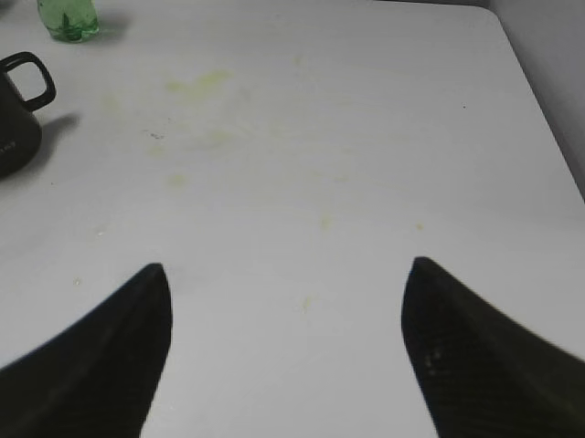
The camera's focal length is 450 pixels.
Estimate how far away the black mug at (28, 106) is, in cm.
39.3
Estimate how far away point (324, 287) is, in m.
0.345
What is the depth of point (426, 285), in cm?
10.5
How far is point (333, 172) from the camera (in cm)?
42.0
